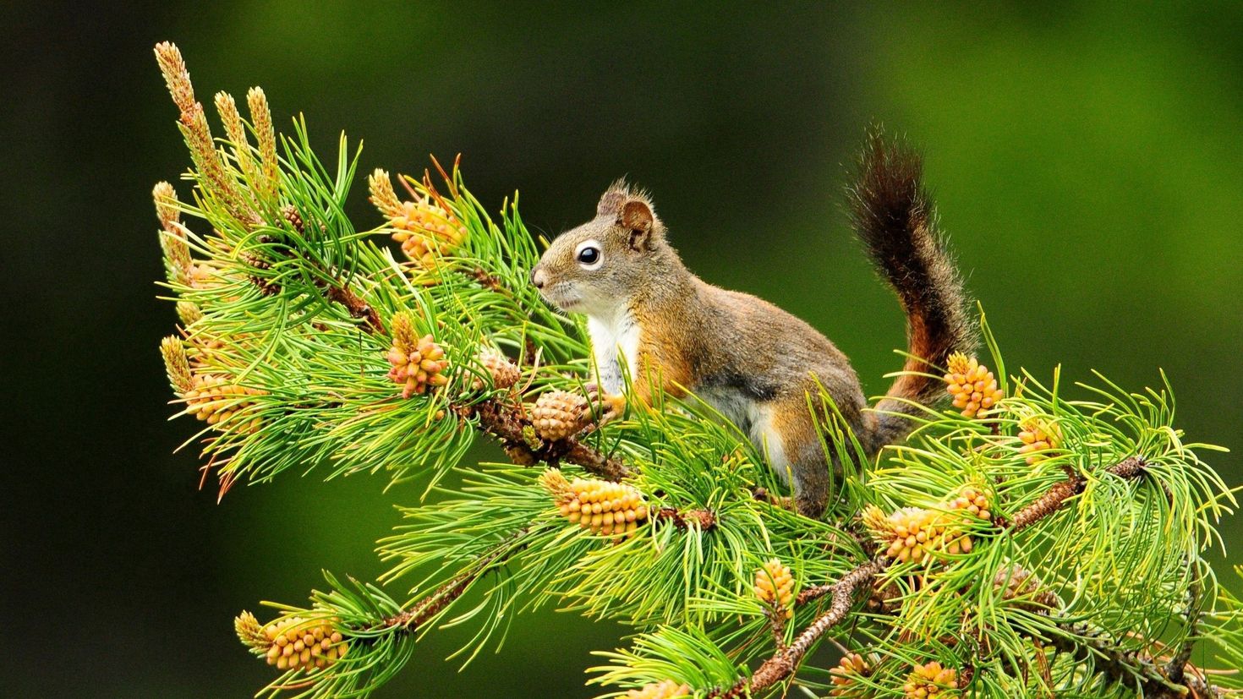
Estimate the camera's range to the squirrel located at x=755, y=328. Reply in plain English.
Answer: The estimated depth of the squirrel located at x=755, y=328 from the camera is 853 millimeters.
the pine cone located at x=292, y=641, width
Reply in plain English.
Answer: The real width of the pine cone located at x=292, y=641 is roughly 18 millimeters.
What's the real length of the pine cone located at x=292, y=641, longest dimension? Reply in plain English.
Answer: The longest measurement of the pine cone located at x=292, y=641 is around 37 millimeters.
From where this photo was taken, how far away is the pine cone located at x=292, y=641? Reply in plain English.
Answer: The range from the camera to the pine cone located at x=292, y=641 is 640 millimeters.
